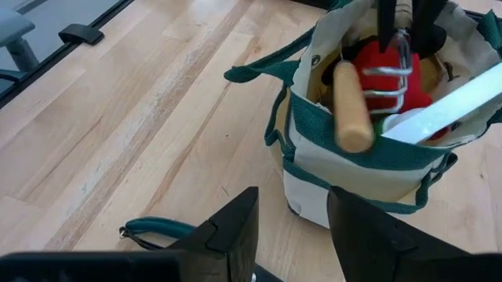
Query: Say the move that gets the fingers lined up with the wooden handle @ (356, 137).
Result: 0.036 m to the right and 0.014 m up, roughly.
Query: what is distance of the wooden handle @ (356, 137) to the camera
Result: About 0.140 m from the camera.
